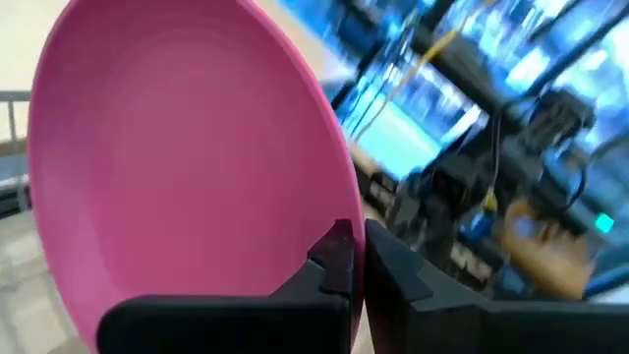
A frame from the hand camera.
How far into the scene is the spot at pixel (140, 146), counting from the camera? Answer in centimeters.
Around 15.7cm.
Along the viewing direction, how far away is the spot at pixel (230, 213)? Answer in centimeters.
The depth is 14.4cm.
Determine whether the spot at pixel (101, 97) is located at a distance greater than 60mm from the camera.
Yes
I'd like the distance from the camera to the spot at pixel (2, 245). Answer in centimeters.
Maybe 30.6cm.
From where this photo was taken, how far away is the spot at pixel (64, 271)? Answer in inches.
Maybe 6.3in.
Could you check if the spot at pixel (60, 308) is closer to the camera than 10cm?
No
